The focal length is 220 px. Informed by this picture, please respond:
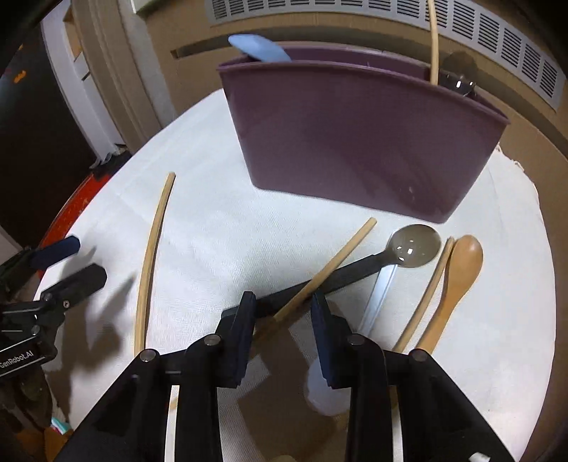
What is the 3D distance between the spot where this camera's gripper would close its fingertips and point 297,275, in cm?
1.9

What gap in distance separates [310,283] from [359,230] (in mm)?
54

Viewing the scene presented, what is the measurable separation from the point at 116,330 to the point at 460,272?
258 mm

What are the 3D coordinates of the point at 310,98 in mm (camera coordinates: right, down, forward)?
(15, -77, 99)

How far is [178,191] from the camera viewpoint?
190 mm

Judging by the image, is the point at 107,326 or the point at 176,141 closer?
the point at 107,326

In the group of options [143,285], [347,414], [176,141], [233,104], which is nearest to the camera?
[347,414]

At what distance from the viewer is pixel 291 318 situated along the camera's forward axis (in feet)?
0.402

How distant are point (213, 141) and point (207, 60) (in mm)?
269

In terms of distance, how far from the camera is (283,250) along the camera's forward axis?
0.147 metres

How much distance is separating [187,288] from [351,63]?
0.685ft

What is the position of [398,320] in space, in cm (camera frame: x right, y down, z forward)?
(7.0, 4.8, 11.4)

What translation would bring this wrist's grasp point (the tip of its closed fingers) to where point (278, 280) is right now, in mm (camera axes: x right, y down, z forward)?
(-4, -12, 7)

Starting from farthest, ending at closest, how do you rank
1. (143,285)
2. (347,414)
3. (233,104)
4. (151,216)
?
(151,216) → (143,285) → (233,104) → (347,414)

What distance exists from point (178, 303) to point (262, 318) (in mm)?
60

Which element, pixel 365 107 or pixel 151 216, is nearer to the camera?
pixel 365 107

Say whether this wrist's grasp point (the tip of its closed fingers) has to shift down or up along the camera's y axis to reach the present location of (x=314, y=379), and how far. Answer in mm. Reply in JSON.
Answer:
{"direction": "down", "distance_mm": 39}

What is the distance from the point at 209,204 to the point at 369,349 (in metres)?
0.159

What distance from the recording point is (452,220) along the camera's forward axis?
0.479ft

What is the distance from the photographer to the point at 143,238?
164mm

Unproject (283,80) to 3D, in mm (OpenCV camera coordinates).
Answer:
(0, -85, 93)

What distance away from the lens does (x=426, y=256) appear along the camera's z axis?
0.430ft

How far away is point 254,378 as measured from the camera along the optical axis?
0.105m

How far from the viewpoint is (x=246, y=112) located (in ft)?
0.387

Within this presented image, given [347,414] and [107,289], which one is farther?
[107,289]

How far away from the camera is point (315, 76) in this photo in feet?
0.284

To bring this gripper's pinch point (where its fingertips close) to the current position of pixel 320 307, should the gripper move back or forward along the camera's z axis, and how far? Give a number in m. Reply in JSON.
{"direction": "back", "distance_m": 0.027}
